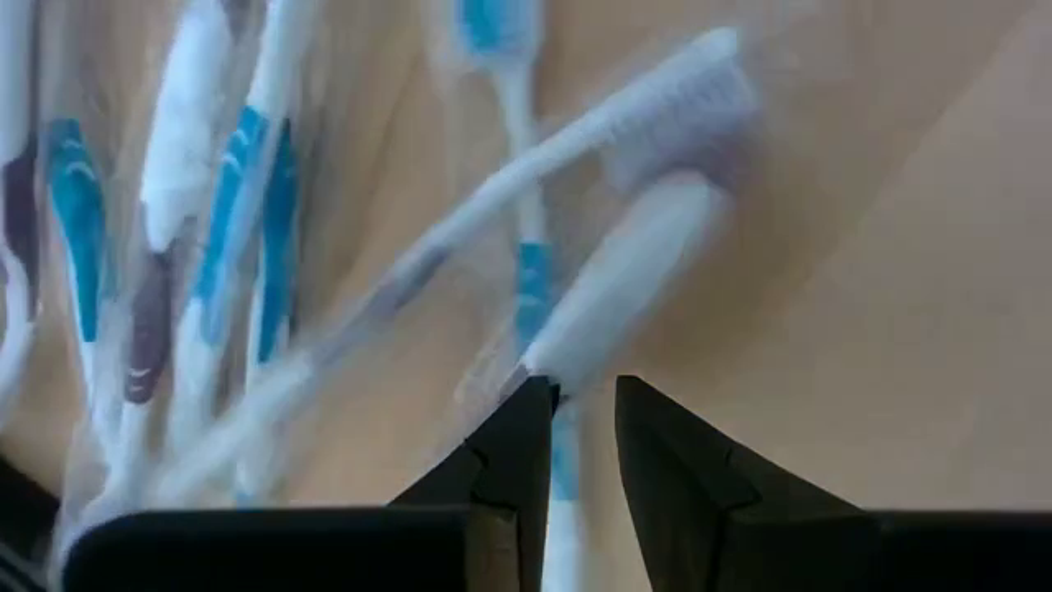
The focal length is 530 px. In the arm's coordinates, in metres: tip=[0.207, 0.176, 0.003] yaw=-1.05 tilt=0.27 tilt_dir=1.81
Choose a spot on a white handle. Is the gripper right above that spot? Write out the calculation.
White handle: at (617, 288)
Where the gripper would land: (587, 374)
Offset right in the image ≈ 0.006 m
Offset up in the image ≈ 0.020 m
Image right, in the arm's axes = (cos(yaw), sin(yaw)) = (cos(-1.05), sin(-1.05)) = (0.498, -0.867)
Image up, in the arm's axes = (-sin(yaw), cos(yaw)) = (0.867, 0.498)
Move = offset right · image right + offset up · image up = 0.006 · (0.498, -0.867) + 0.020 · (0.867, 0.498) = (0.020, 0.005) m
Target = tip + move = (0.207, 0.176) + (0.020, 0.005) = (0.227, 0.181) m
Length of the move = √(0.020² + 0.005²) = 0.021 m
Lined up (within 0.02 m)? 0.021 ≥ 0.02, so no
